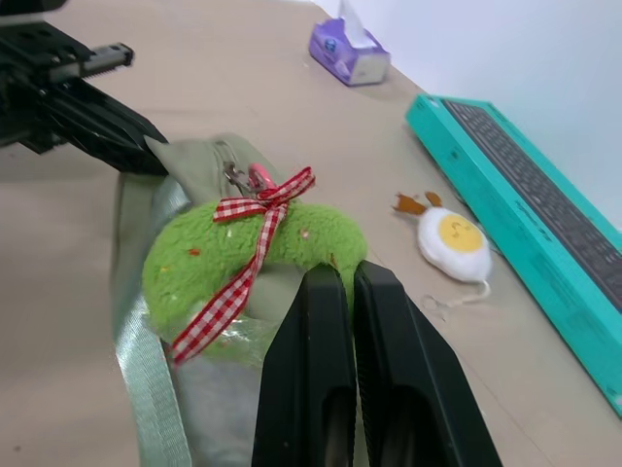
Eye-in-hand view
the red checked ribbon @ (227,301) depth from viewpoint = 4.4 in
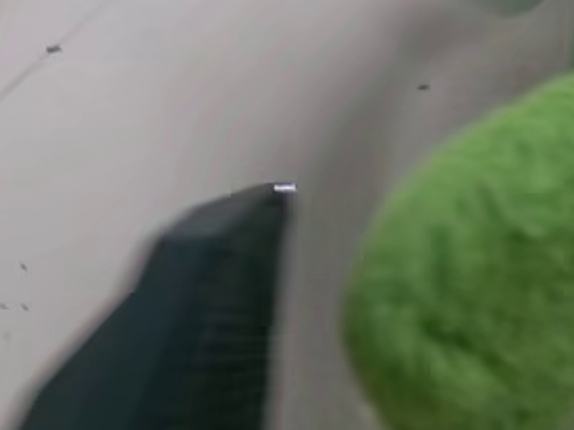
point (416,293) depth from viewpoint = 2.9 in
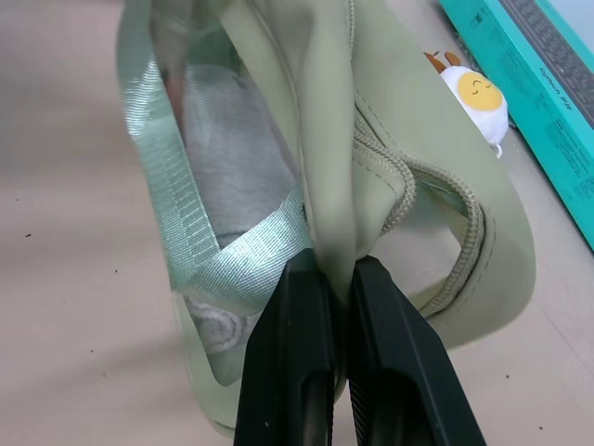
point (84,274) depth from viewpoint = 8.2 in
